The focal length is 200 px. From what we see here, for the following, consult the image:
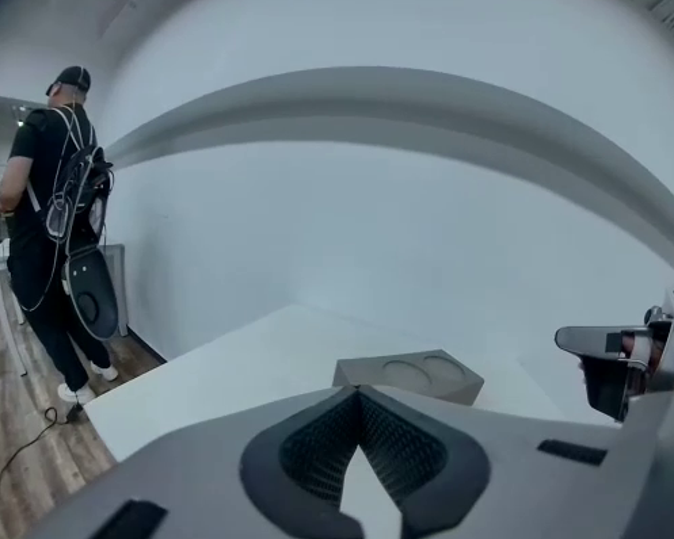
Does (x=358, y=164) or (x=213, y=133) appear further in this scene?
(x=213, y=133)

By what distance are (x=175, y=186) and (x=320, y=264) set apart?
3.056ft

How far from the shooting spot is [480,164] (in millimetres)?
489

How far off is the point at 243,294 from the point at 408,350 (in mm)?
644

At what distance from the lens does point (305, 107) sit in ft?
2.145

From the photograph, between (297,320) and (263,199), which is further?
(263,199)

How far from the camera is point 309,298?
2.258 feet

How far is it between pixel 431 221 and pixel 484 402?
48.4cm

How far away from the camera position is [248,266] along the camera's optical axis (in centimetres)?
76.3

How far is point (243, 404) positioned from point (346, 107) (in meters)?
0.843

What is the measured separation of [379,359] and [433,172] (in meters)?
0.535

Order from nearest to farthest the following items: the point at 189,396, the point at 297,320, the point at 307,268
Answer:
the point at 189,396 < the point at 297,320 < the point at 307,268

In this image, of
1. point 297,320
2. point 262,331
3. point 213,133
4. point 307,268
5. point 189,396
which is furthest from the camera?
point 213,133

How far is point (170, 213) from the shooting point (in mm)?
928

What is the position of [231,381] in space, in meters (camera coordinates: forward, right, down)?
(0.287, -0.175, 0.177)

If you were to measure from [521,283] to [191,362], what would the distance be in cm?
83.0

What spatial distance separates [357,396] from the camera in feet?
0.304

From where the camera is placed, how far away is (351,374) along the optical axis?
275 millimetres

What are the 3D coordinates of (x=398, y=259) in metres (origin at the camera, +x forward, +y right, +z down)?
(0.588, 0.180, -0.032)

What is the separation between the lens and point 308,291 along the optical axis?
0.688 metres

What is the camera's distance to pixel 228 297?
81.3 centimetres

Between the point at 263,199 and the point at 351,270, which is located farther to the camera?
the point at 263,199

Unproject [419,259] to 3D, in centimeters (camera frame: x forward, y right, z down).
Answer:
(56.8, 24.0, -3.2)
